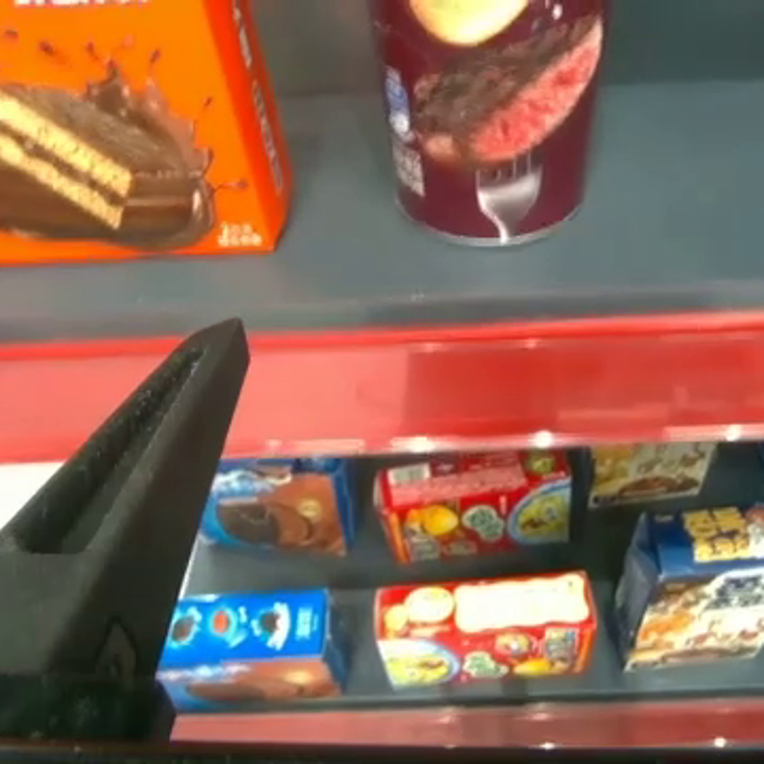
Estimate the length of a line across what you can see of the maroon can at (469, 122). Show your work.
Real size ~ 6.0 cm
Edge pixels: (389, 122), (591, 122)
Size in pixels = 591 - 389 = 202 px
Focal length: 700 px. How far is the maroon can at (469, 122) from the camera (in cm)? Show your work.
Distance = focal length * real size / size in pixels = 700 * 6.0 / 202 = 20.8 cm
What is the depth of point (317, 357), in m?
0.207
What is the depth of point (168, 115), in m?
0.194
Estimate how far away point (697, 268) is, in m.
0.216
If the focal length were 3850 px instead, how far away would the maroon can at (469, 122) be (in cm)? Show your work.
Distance = focal length * real size / size in pixels = 3850 * 6.0 / 202 = 114.4 cm
